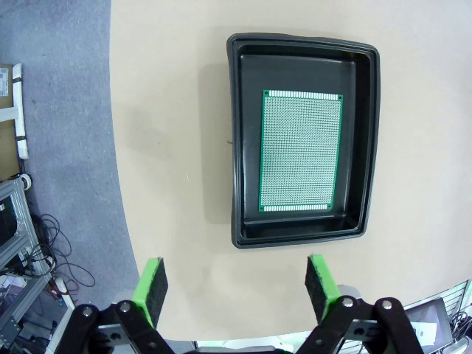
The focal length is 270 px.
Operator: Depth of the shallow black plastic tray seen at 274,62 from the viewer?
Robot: Looks like 22.3 centimeters.
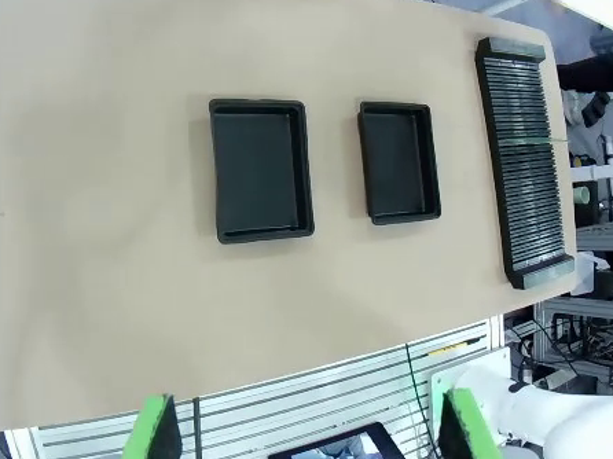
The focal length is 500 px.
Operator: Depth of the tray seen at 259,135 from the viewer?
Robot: Looks like 67.9 centimeters.
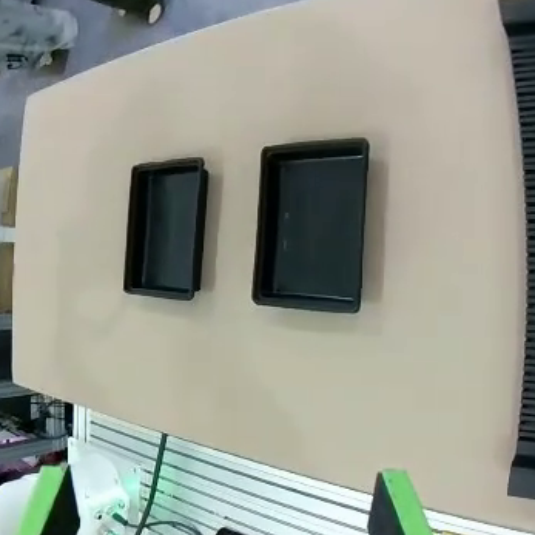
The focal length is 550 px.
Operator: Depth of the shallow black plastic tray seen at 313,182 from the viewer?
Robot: Looks like 62.5 centimeters.
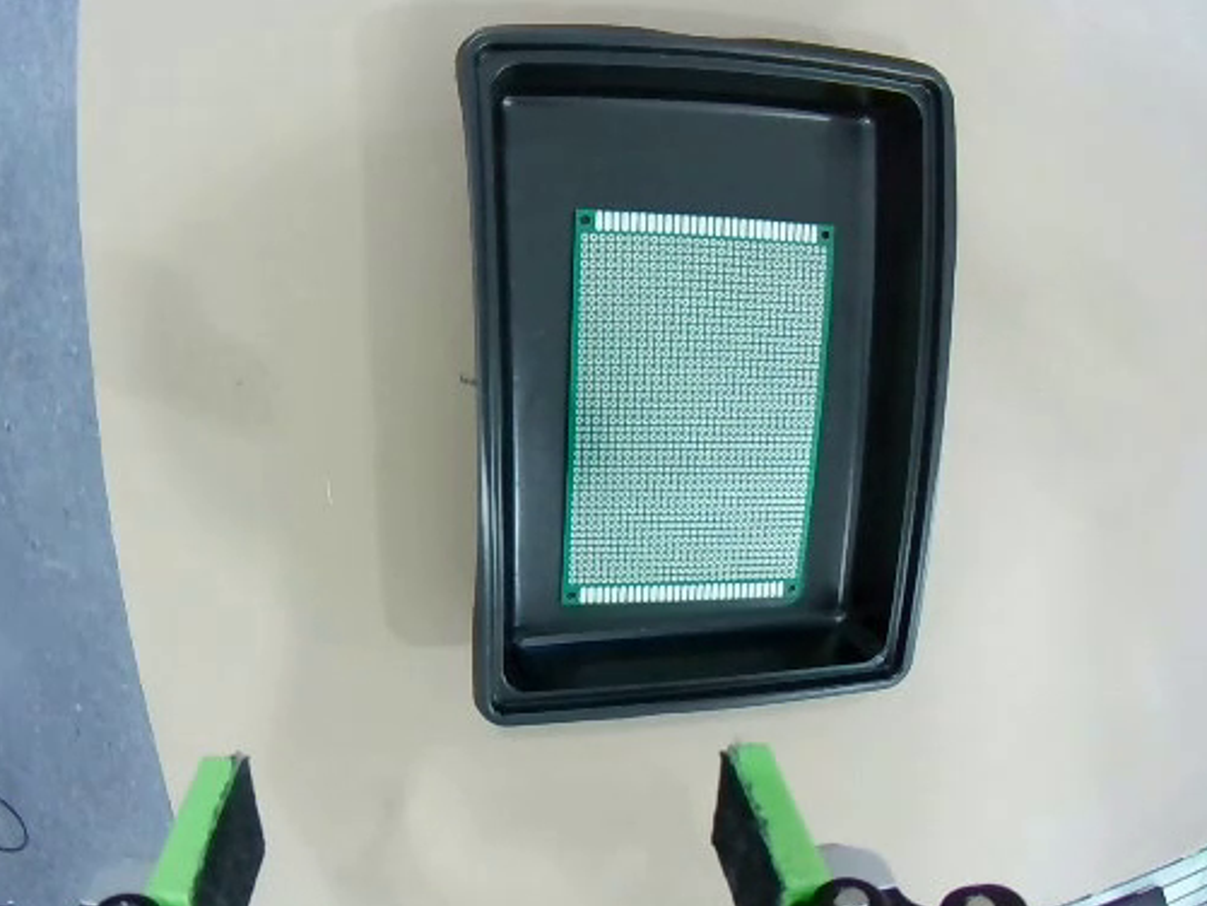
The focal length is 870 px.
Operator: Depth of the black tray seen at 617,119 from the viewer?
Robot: Looks like 22.5 centimeters.
